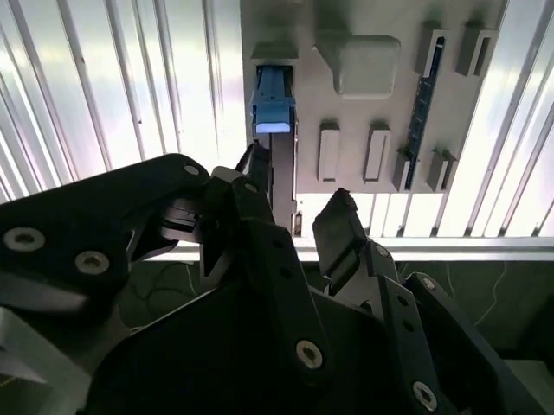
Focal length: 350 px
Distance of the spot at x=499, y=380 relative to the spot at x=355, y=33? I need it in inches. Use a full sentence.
The real-world distance between the spot at x=355, y=33 and the spot at x=499, y=380 is approximately 10.8 in.

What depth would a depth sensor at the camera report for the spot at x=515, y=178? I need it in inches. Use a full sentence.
The camera's distance to the spot at x=515, y=178 comes out to 14.2 in.

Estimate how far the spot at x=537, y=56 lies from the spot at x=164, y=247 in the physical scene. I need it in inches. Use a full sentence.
The spot at x=537, y=56 lies at a distance from the spot at x=164, y=247 of about 14.1 in.

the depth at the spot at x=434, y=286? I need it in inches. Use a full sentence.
From where the picture was taken, the spot at x=434, y=286 is about 4.5 in away.

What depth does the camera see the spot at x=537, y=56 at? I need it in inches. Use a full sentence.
The camera's distance to the spot at x=537, y=56 comes out to 11.7 in.

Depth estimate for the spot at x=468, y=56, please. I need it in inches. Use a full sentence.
Along the camera's viewing axis, the spot at x=468, y=56 is 10.8 in out.

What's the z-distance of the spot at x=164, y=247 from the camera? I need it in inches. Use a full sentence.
From the viewpoint of this photo, the spot at x=164, y=247 is 4.0 in away.

